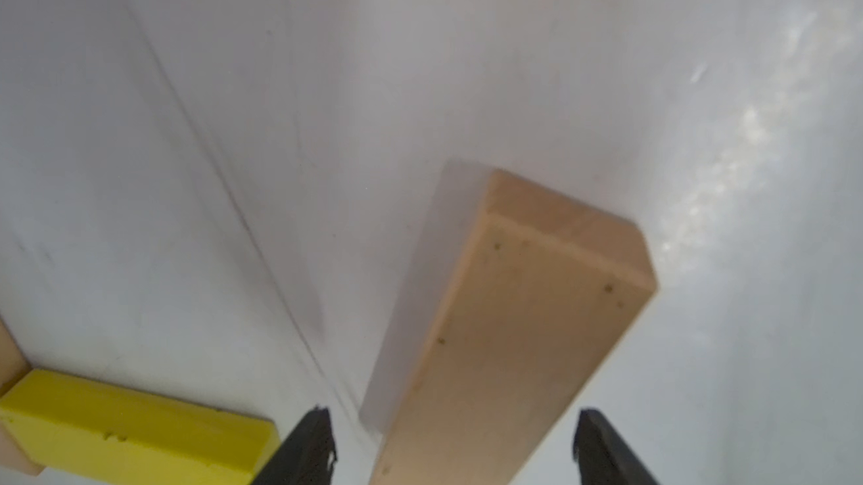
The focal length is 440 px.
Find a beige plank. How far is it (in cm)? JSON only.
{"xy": [554, 282], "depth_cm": 7.0}
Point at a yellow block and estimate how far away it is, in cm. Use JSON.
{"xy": [173, 449], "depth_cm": 12.6}
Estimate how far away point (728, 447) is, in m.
0.10
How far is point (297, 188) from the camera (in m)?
0.09
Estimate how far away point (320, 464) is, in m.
0.08
